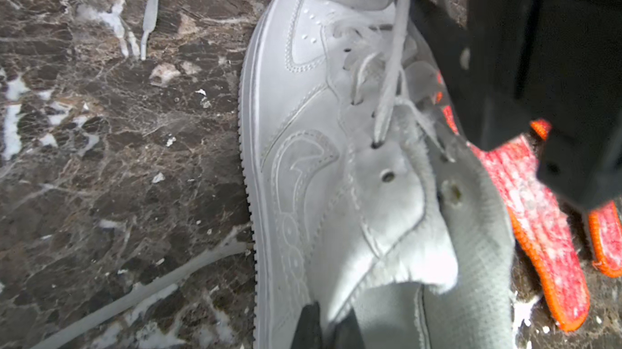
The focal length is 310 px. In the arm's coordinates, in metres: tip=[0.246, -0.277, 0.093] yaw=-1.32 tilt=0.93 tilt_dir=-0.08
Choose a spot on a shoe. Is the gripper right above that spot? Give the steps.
Shoe: pixel (308, 172)
Going straight down, the gripper lands at: (293, 309)
Gap right in the image ~ -0.001 m
Gap up in the image ~ 0.047 m
Image right, in the arm's axes = (cos(yaw), sin(yaw)) = (cos(-1.32), sin(-1.32)) = (0.248, -0.969)
Image up, in the arm's axes = (-sin(yaw), cos(yaw)) = (0.969, 0.248)
Move = gap right * image right + gap up * image up = -0.001 * (0.248, -0.969) + 0.047 * (0.969, 0.248) = (0.045, 0.013) m
Goal = tip + move = (0.246, -0.277) + (0.045, 0.013) = (0.291, -0.264) m
Length of the move = sqrt(0.045**2 + 0.013**2) = 0.047 m
Lined up (within 0.02 m)? 0.047 >= 0.02, so no
